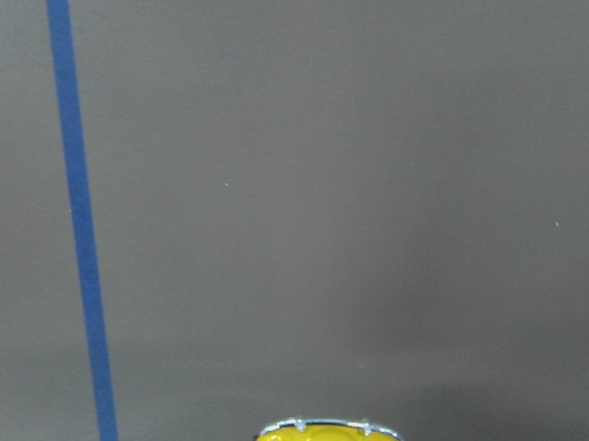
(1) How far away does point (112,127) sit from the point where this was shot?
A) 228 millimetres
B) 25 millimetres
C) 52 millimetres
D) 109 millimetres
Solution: A
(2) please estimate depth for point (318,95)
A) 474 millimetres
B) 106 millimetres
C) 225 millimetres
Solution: C
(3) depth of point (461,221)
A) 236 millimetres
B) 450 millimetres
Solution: A
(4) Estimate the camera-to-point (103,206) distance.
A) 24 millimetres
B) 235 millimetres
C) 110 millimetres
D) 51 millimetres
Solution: B
